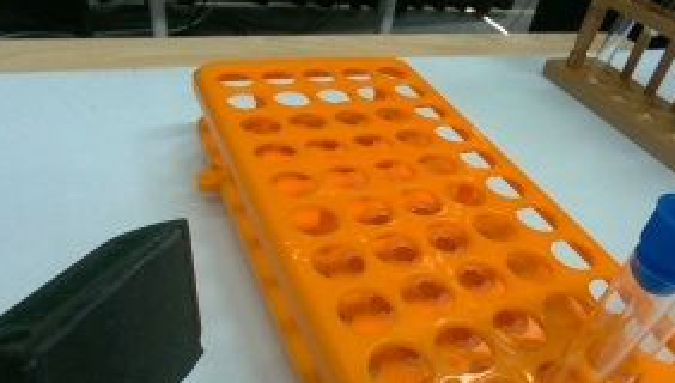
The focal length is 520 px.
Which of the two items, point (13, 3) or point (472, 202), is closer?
point (472, 202)

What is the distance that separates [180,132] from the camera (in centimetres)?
31.6

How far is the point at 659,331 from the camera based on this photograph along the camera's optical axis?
0.14 m

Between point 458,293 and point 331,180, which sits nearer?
point 458,293

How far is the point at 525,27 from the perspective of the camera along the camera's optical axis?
2.61 meters

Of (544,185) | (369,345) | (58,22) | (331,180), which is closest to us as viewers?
(369,345)

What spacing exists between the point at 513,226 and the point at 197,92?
16.4 centimetres

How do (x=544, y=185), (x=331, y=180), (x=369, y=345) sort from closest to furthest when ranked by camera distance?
(x=369, y=345) < (x=331, y=180) < (x=544, y=185)

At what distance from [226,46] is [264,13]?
1.83 meters

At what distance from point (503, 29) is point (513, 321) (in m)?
2.63

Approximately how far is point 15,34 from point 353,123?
1.83 m

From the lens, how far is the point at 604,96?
40.7 cm

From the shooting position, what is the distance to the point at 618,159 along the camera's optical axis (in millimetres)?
357

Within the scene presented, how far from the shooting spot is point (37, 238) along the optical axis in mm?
238

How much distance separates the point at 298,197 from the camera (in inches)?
7.96

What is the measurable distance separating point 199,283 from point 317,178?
0.07 metres

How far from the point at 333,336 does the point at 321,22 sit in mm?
2182

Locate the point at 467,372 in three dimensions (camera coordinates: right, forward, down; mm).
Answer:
(38, 147, 53)

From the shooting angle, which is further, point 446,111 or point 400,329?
point 446,111

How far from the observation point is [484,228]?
0.21m

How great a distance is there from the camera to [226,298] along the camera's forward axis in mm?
222

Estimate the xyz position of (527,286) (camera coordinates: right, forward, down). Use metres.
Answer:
(0.067, 0.176, 0.033)

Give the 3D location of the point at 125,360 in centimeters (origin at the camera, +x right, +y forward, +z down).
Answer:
(-2.8, 7.1, 2.2)
